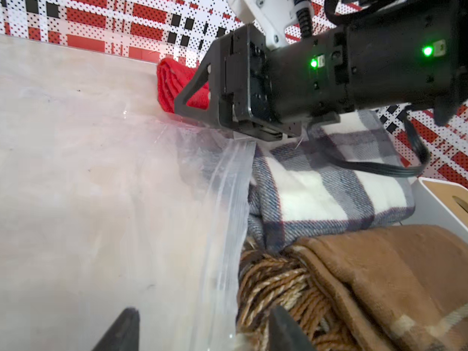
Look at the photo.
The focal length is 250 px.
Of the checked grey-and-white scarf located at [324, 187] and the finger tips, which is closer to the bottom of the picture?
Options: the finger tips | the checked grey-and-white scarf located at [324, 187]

the finger tips

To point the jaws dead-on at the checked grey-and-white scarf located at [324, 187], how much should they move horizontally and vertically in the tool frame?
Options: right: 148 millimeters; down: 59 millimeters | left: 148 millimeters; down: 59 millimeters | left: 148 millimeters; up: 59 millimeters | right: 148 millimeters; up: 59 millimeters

right: 148 millimeters; down: 59 millimeters

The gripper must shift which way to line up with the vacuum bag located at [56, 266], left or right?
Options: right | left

left

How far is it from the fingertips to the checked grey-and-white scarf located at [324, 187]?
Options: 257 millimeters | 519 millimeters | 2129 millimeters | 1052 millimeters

257 millimeters

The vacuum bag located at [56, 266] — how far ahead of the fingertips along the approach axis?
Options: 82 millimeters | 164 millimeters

82 millimeters

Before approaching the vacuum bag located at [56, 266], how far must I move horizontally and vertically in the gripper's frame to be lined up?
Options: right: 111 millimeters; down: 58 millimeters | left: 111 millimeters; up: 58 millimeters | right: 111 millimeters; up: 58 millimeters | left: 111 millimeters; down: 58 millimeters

left: 111 millimeters; down: 58 millimeters

